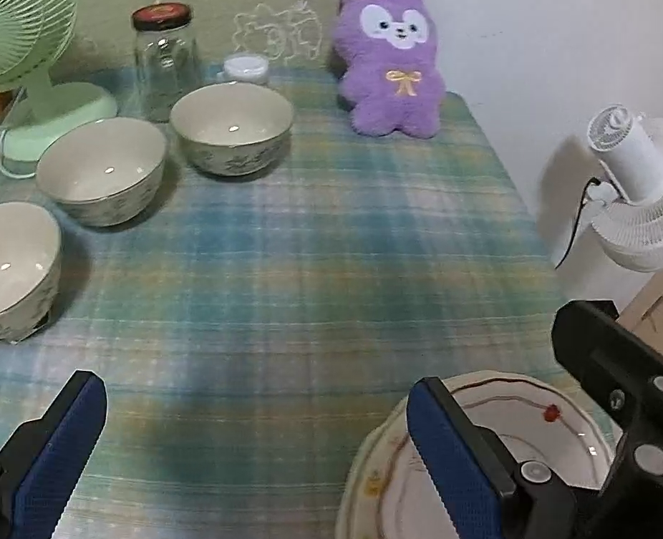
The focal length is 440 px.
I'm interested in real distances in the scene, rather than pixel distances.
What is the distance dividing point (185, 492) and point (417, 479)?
14.9cm

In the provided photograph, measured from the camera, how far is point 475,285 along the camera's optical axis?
0.40 meters

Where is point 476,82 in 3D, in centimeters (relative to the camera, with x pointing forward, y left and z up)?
(64.9, -24.8, 29.9)

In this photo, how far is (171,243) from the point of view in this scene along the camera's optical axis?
38.1 cm

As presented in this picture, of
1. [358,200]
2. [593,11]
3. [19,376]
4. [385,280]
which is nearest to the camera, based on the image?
[19,376]

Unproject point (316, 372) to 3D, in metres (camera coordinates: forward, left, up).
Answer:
(0.325, 0.010, -0.077)

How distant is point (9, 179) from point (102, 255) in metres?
0.19

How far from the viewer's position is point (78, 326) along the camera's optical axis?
0.31 metres

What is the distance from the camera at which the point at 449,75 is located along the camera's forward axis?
0.64 metres

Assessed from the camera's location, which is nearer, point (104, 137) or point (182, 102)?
point (104, 137)

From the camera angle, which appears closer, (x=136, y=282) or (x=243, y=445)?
(x=243, y=445)

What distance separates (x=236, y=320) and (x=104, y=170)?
20.7cm

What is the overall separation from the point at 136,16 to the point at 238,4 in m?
0.17

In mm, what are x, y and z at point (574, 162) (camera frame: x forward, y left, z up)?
(800, -516, 212)

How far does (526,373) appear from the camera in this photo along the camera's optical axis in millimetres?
349

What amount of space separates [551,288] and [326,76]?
422 mm

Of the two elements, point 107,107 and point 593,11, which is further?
point 593,11

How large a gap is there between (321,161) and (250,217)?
11.9 cm

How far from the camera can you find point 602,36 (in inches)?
22.81

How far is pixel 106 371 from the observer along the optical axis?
0.29 meters

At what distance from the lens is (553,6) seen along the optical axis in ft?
1.78

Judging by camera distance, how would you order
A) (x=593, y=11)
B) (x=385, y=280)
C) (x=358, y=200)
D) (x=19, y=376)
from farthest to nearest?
(x=593, y=11)
(x=358, y=200)
(x=385, y=280)
(x=19, y=376)

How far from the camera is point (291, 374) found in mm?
321
